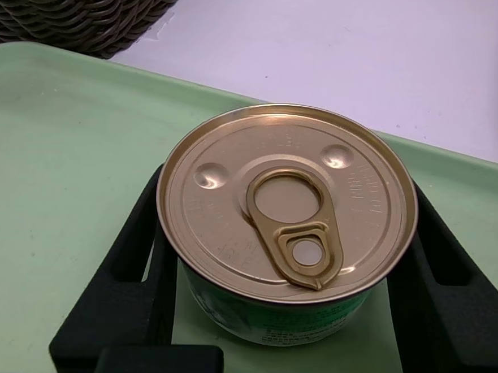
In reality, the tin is 6.6 centimeters wide.
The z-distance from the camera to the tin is 9.9 centimeters.
